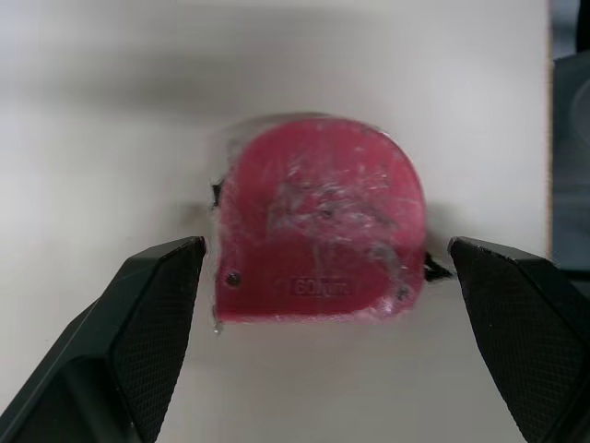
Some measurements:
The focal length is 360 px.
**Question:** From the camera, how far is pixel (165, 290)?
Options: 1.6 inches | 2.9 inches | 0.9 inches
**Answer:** 2.9 inches

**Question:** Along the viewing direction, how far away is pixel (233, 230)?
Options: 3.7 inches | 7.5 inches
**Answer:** 3.7 inches

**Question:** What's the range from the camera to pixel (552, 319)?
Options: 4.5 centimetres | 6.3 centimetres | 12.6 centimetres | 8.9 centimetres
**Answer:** 6.3 centimetres

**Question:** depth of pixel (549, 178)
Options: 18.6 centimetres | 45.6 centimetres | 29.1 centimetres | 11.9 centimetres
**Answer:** 11.9 centimetres

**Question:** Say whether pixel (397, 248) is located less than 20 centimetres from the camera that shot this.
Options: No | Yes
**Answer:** Yes

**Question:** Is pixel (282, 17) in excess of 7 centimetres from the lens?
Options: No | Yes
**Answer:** Yes

